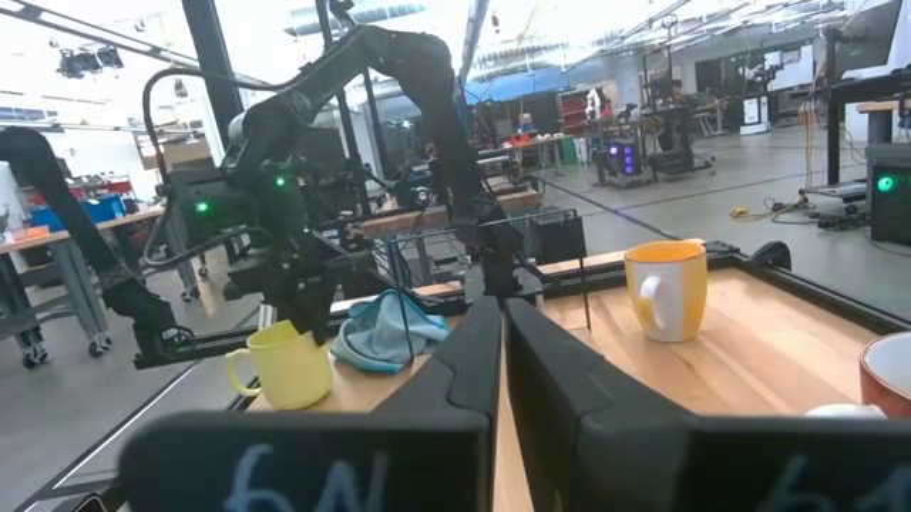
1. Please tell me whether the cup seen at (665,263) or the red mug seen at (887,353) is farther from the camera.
Farther: the cup
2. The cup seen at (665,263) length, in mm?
around 125mm
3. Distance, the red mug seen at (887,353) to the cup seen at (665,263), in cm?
Just about 26.1cm.
